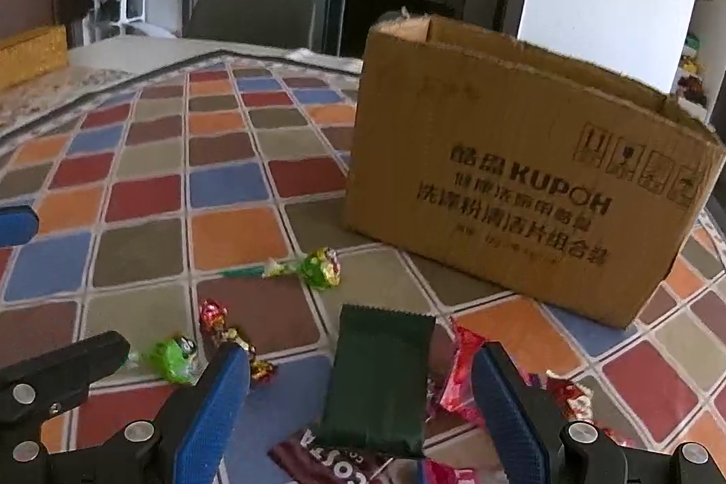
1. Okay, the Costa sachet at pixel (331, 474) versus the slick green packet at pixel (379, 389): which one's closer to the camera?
the Costa sachet
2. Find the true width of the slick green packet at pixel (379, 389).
4.6 centimeters
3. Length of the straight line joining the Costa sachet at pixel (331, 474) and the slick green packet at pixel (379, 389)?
4.7 centimeters
